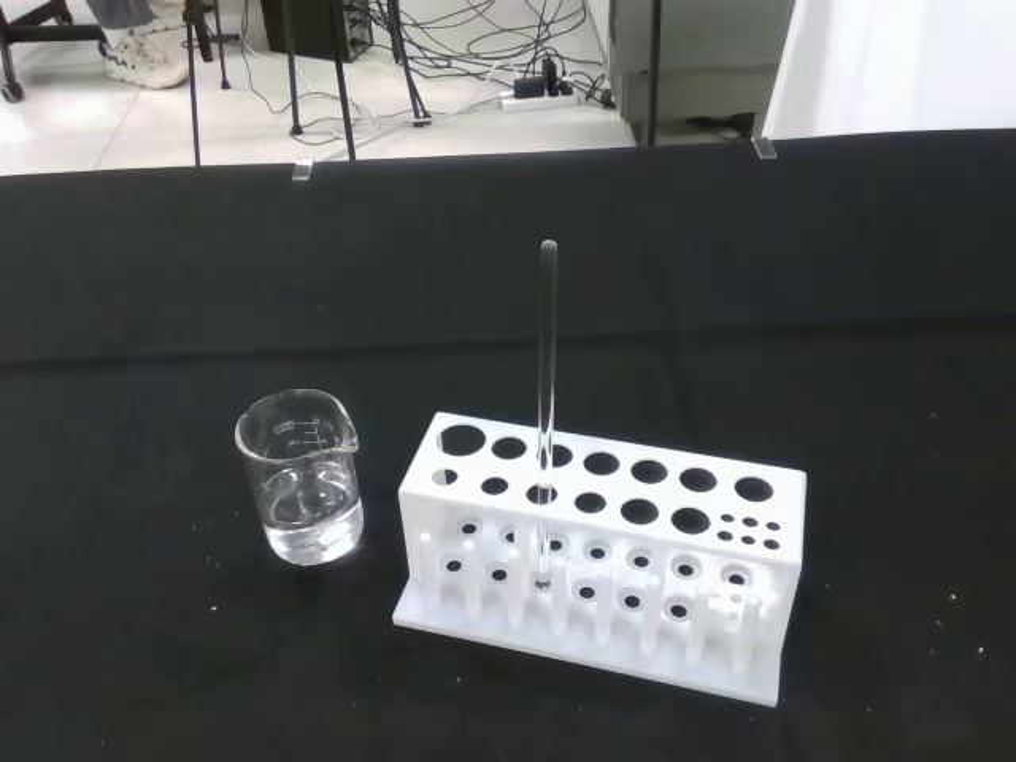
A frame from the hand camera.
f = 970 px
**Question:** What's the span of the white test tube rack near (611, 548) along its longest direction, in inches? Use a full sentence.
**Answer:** The maximum extent of the white test tube rack near (611, 548) is roughly 8.9 inches.

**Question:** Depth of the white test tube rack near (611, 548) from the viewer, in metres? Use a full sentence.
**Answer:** The white test tube rack near (611, 548) is at a depth of 0.546 metres.

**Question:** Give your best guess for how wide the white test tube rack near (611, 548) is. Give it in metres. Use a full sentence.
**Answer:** The white test tube rack near (611, 548) has a width of 0.132 metres.

